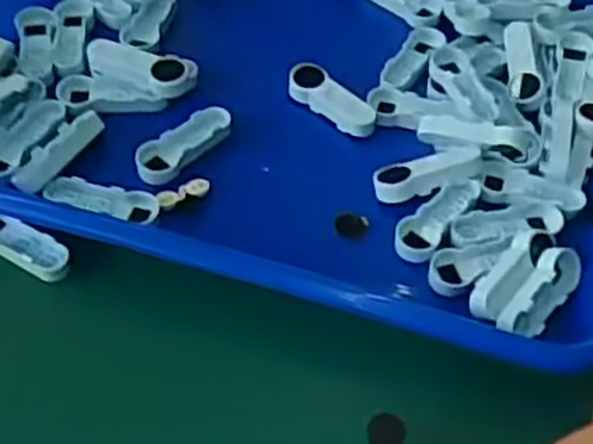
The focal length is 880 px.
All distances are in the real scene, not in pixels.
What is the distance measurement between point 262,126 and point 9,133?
0.11 m

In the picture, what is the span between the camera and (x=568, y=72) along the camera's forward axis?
1.419ft

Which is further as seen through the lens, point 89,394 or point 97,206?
point 89,394

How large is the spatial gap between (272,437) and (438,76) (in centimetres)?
21.3

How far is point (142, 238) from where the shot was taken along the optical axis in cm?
34.8

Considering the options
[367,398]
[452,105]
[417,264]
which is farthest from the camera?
[367,398]

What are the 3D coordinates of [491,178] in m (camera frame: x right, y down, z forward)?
(0.090, -0.020, 0.398)

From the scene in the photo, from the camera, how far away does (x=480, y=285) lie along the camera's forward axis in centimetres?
35.6

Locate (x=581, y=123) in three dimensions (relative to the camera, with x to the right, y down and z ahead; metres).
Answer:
(0.132, -0.045, 0.398)

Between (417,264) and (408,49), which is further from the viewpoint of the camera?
(408,49)

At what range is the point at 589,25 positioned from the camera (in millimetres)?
443

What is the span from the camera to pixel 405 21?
469mm

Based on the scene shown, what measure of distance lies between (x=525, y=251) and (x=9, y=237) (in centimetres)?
21.4

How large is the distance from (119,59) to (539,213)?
8.12 inches

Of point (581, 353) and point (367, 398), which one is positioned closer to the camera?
point (581, 353)

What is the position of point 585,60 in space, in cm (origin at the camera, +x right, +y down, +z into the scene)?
(14.6, -8.2, 43.3)

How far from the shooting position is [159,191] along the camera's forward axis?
0.39 metres

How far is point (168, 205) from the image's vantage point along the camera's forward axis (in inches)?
15.16

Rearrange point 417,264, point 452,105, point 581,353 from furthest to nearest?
point 452,105
point 417,264
point 581,353

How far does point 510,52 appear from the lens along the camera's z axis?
1.437ft

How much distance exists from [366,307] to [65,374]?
22.5 centimetres

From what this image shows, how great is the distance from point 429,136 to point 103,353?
0.718 ft

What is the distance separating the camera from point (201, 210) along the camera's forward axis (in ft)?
1.28
